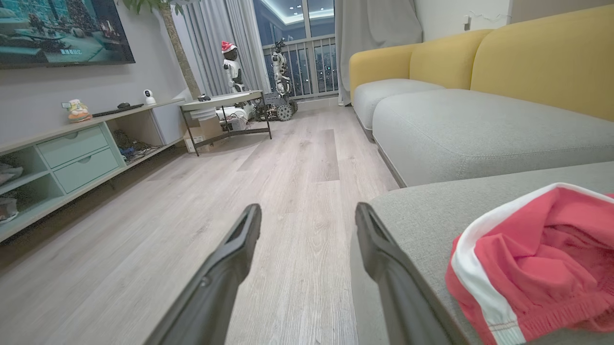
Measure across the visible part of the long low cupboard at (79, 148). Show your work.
True span: about 36.9 cm
Opposite edges: (66, 125), (99, 184)
Span in pixels = sqrt((99 - 66)^2 + (184 - 125)^2) = 68 px
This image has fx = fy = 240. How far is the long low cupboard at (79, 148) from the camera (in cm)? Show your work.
Distance from the camera = focal length * true span / span in pixels = 240 * 36.9 / 68 = 130.2 cm
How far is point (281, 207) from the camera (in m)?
1.135
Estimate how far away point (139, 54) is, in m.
2.216
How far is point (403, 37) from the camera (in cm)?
282.2
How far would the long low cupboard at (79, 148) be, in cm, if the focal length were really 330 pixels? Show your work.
Distance from the camera = focal length * true span / span in pixels = 330 * 36.9 / 68 = 179.1 cm
